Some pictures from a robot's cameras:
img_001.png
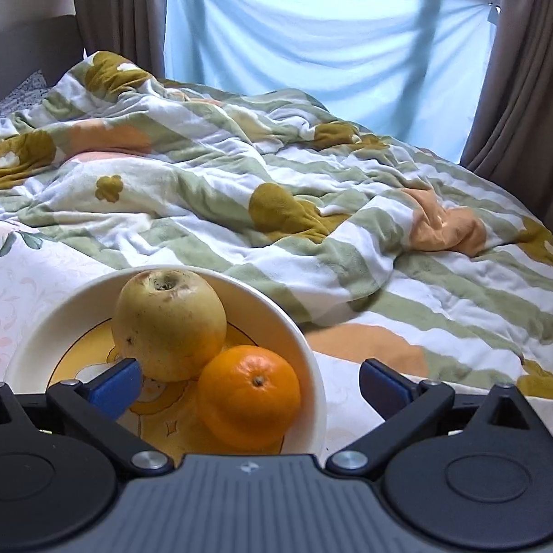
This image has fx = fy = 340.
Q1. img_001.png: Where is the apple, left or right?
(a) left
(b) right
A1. a

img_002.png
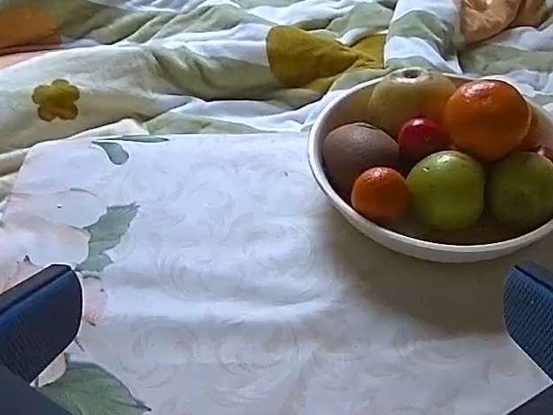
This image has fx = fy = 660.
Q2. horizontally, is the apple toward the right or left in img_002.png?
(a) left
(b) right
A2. b

